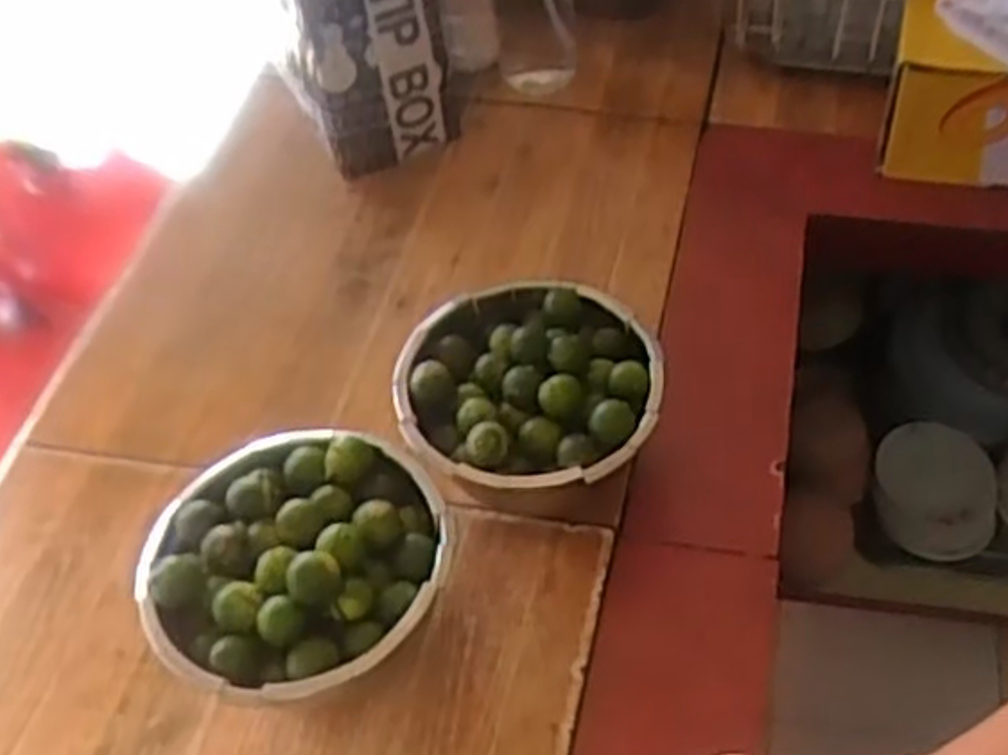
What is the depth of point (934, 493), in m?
1.32
